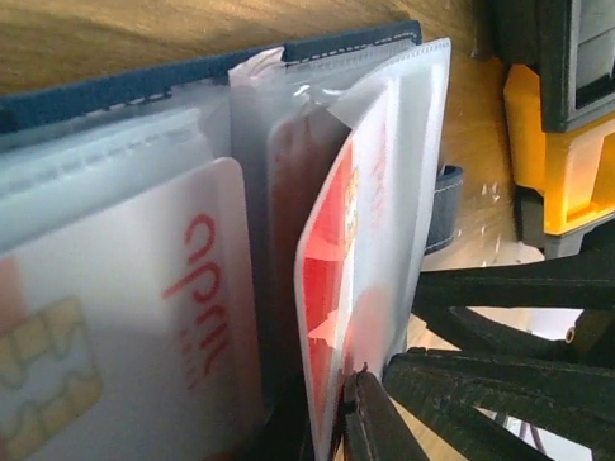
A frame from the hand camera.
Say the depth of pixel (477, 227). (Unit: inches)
9.3in
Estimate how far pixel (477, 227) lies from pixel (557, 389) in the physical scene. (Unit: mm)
135mm
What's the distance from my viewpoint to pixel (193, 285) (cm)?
6.2cm
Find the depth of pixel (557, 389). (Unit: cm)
10.9cm
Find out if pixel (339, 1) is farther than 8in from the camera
no
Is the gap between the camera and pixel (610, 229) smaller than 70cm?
yes
